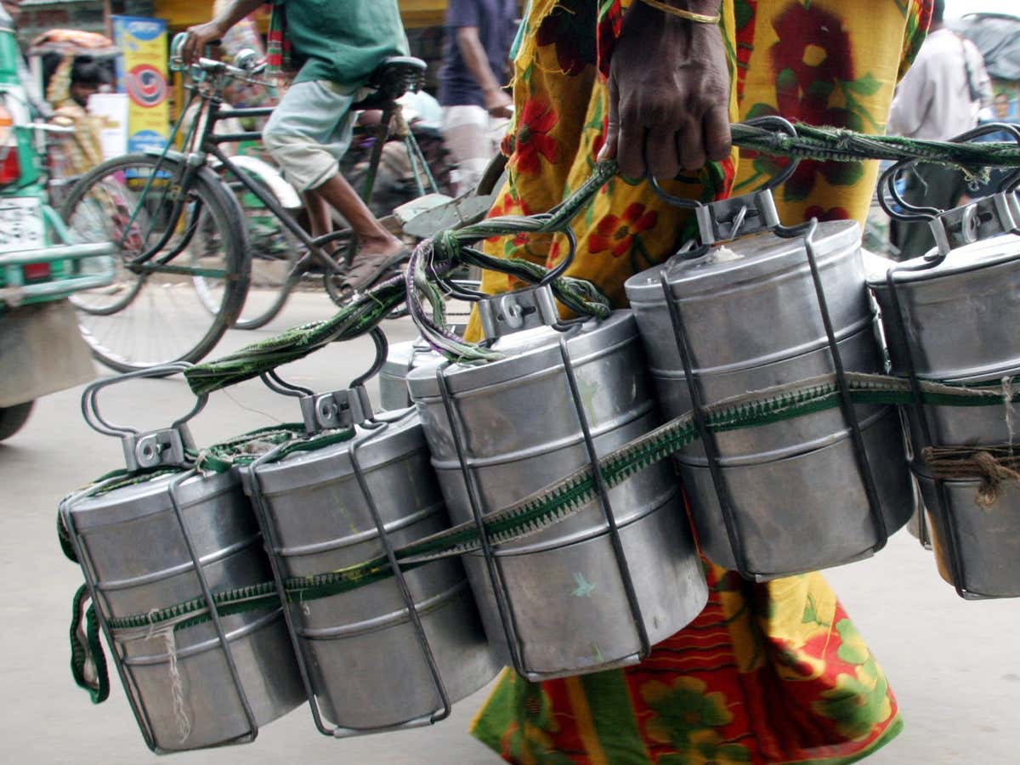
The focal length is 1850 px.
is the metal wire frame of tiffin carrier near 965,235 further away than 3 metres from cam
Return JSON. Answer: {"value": false}
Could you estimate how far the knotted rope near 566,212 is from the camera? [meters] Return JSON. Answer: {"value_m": 1.35}
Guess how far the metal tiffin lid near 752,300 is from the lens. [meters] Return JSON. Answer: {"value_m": 1.24}
